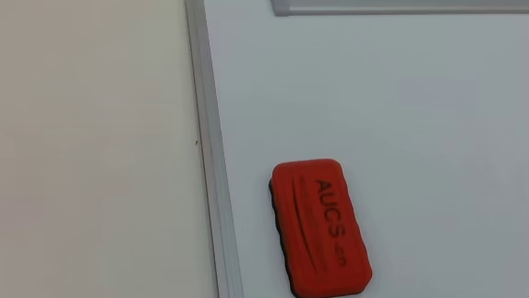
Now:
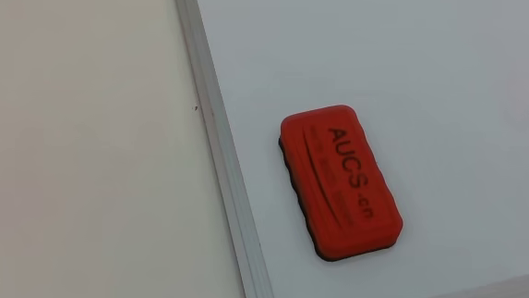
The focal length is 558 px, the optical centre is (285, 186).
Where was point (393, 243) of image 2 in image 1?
[362, 291]
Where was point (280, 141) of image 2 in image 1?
[270, 184]
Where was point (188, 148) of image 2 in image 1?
[186, 180]
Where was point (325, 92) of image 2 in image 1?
[316, 143]
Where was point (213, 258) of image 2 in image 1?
[197, 285]
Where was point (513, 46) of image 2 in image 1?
[488, 123]
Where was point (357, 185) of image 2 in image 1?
[335, 234]
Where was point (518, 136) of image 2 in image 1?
[483, 206]
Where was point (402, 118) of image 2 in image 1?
[382, 177]
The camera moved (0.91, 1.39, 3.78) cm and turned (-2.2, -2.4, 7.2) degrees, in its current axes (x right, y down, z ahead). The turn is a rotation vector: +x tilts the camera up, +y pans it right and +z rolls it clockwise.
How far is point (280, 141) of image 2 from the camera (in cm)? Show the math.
Same point in image 1: (270, 184)
Lens distortion: small
Corrected for the turn = (270, 184) rotated by (2.2, 2.4, -7.2) degrees = (292, 163)
Parallax in y = 163 − 141 = 22 px
Pixels from centre = 163 − 186 = -23 px
Depth = (focal length × move down − pixels from centre × move ahead) ÷ parallax = (558 × 1.39 − (-23) × 3.78) ÷ 22 = (775.62 − (-86.94)) ÷ 22 = 862.56 ÷ 22 = 39.2 cm
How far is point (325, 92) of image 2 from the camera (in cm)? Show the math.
Same point in image 1: (316, 143)
Lens distortion: small
Corrected for the turn = (316, 143) rotated by (2.2, 2.4, -7.2) degrees = (333, 116)
Parallax in y = 116 − 92 = 24 px
Pixels from centre = 116 − 186 = -70 px
Depth = (focal length × move down − pixels from centre × move ahead) ÷ parallax = (558 × 1.39 − (-70) × 3.78) ÷ 24 = (775.62 − (-264.6)) ÷ 24 = 1040.22 ÷ 24 = 43.3 cm
